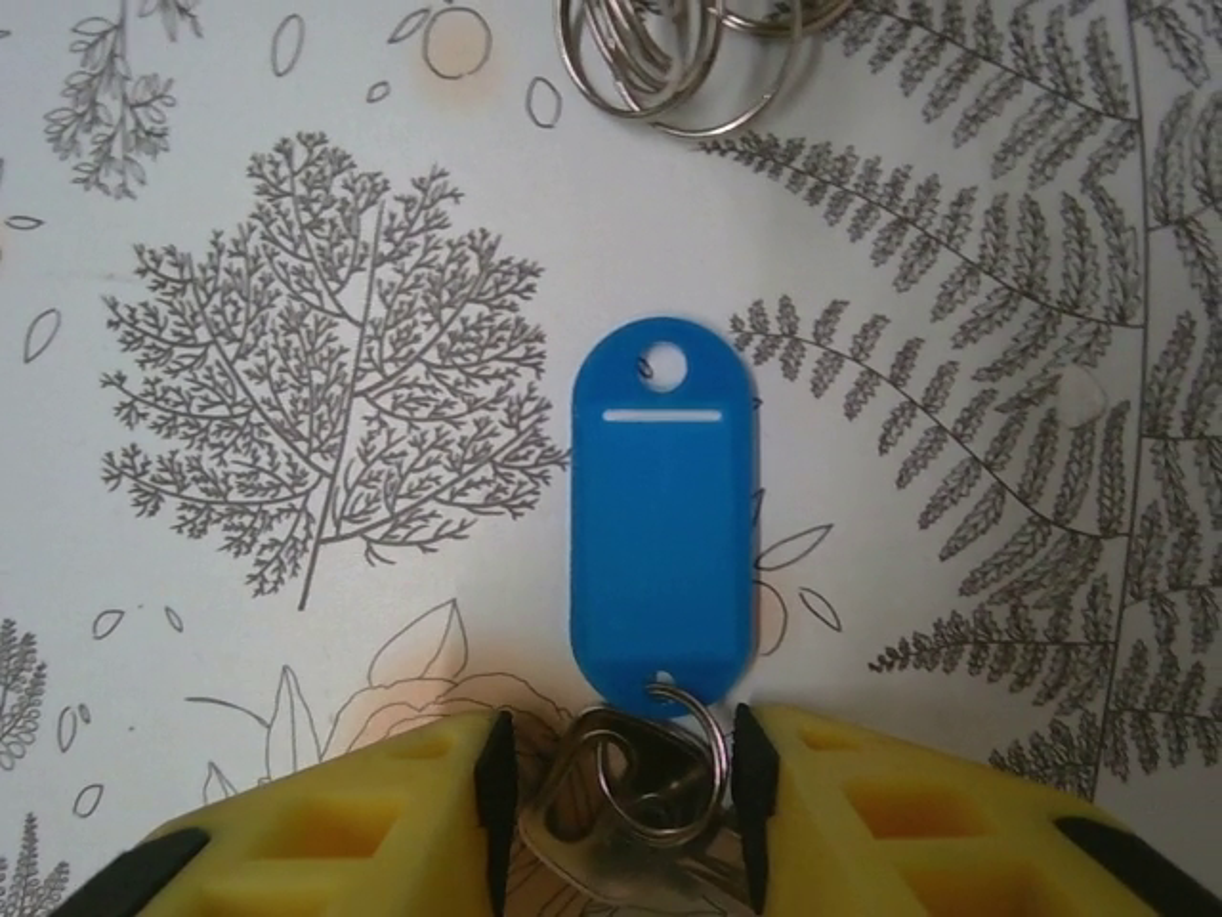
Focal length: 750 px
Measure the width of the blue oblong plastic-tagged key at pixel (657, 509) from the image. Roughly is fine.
2 centimetres wide.
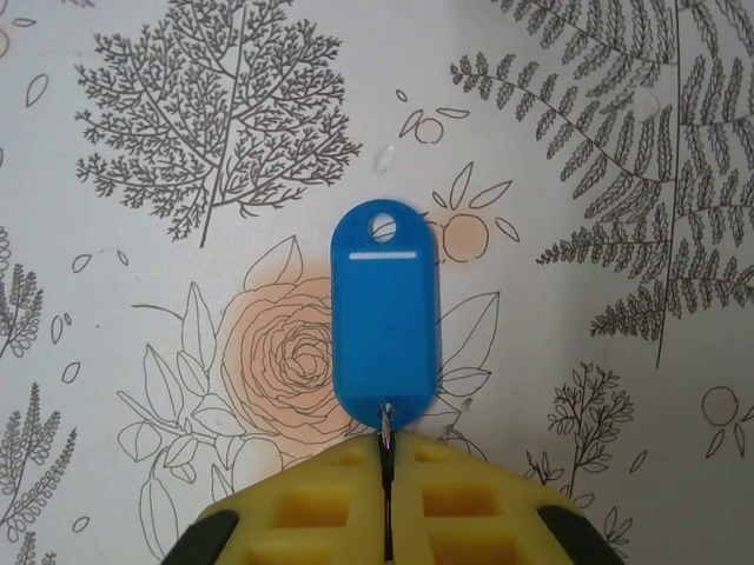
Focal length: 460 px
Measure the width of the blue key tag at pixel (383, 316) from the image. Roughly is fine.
2 centimetres wide.
